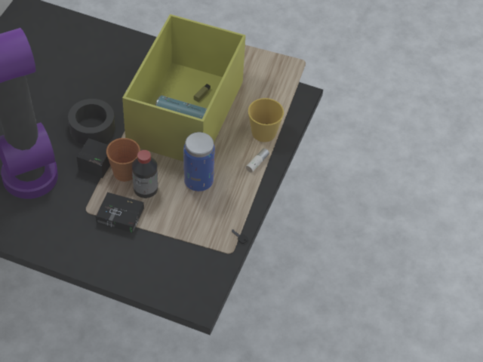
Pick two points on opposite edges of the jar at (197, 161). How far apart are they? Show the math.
Actual size: about 6.8 cm
Edge pixels: (184, 161), (213, 161)
Apparent size = 213 - 184 = 29 px
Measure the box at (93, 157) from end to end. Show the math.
Actual size: about 7.9 cm
Edge pixels: (89, 173), (99, 142)
Apparent size = sqrt((99 - 89)^2 + (173 - 142)^2) = 33 px
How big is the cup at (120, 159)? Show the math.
Actual size: about 9.7 cm
Edge pixels: (115, 178), (126, 138)
Apparent size = sqrt((126 - 115)^2 + (178 - 138)^2) = 41 px
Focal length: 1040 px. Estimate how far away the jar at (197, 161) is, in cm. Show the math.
Depth = focal length * actual size / apparent size = 1040 * 6.8 / 29 = 243.9 cm
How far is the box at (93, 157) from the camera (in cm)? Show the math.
Depth = focal length * actual size / apparent size = 1040 * 7.9 / 33 = 249.0 cm
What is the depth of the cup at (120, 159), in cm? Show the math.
Depth = focal length * actual size / apparent size = 1040 * 9.7 / 41 = 246.0 cm
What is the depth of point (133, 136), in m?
2.516
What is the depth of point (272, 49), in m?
3.719
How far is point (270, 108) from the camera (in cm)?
257.2
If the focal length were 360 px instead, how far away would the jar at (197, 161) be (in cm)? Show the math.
Depth = focal length * actual size / apparent size = 360 * 6.8 / 29 = 84.4 cm
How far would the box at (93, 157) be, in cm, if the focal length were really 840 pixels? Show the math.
Depth = focal length * actual size / apparent size = 840 * 7.9 / 33 = 201.1 cm
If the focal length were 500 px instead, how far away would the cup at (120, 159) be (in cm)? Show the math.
Depth = focal length * actual size / apparent size = 500 * 9.7 / 41 = 118.3 cm
